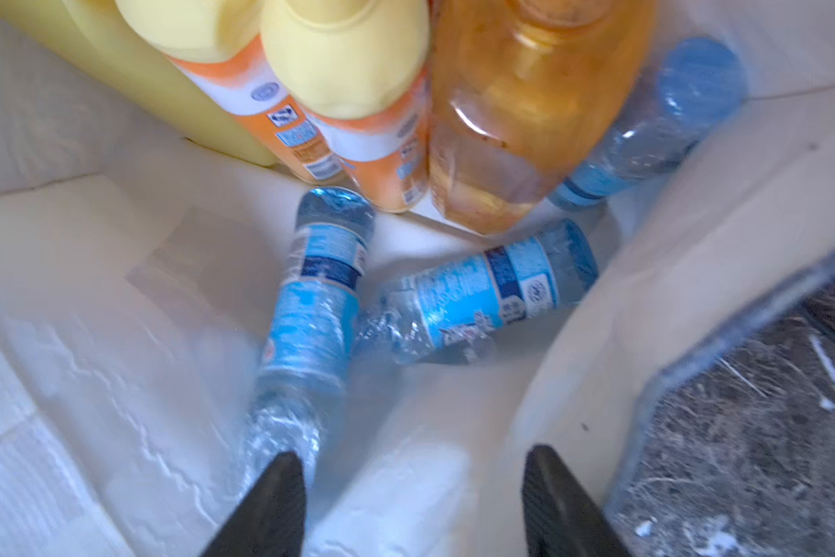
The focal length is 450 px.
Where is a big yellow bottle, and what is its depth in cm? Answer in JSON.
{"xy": [346, 12], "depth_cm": 11.5}
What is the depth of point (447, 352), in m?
0.28
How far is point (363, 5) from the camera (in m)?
0.12
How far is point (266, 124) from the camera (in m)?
0.20
